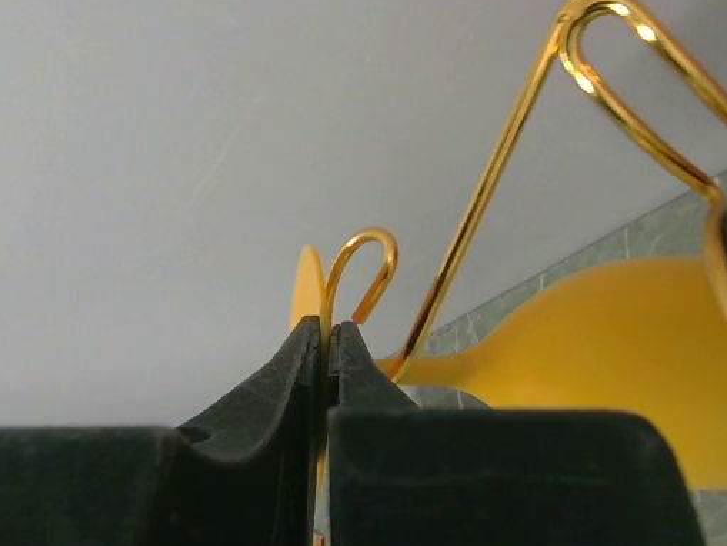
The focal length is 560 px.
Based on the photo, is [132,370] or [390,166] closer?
[390,166]

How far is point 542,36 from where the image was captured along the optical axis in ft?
0.853

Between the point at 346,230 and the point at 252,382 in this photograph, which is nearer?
the point at 252,382

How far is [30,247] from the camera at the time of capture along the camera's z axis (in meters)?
0.369

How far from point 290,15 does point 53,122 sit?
0.435 feet

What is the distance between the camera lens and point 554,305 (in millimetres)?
183

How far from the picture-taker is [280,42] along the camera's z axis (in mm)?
246

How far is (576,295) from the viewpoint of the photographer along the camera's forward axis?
7.17 inches

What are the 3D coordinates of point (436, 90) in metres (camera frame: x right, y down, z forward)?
(0.037, -0.092, 0.283)

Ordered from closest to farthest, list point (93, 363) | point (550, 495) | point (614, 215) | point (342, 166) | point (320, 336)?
point (550, 495) < point (320, 336) < point (342, 166) < point (614, 215) < point (93, 363)

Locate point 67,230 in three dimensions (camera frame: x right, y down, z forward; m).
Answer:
(-0.191, -0.027, 0.357)

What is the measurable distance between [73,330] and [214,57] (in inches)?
13.70

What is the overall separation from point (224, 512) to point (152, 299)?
44.7 cm

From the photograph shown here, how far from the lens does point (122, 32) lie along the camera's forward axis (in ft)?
0.758

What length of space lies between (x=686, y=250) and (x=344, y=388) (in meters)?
0.366

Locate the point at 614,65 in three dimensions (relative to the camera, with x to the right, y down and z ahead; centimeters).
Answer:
(12.6, -10.4, 27.9)

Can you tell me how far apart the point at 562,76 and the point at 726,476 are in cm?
19.8

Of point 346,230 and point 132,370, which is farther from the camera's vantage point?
point 132,370

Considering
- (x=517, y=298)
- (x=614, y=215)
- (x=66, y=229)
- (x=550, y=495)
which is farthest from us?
(x=517, y=298)

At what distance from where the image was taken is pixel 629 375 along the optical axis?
16.5cm

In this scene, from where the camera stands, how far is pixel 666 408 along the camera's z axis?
16.1 cm

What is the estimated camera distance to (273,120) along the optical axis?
290mm

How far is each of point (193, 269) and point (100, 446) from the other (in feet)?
1.329
